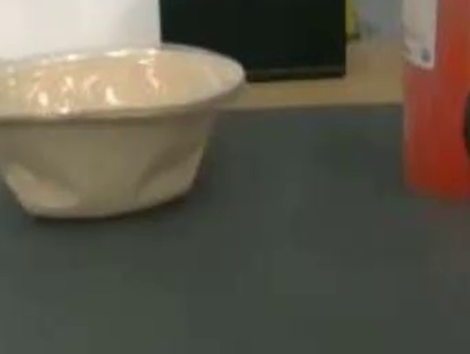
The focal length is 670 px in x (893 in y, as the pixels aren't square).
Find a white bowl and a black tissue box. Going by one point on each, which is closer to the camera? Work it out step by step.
White bowl: at (92, 132), depth ≈ 42.7 cm
Black tissue box: at (275, 15), depth ≈ 71.0 cm
Comparison: 42.7 < 71.0
Closer to the camera: white bowl
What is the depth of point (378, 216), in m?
0.445
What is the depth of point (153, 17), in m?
0.887
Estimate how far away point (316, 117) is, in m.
0.609
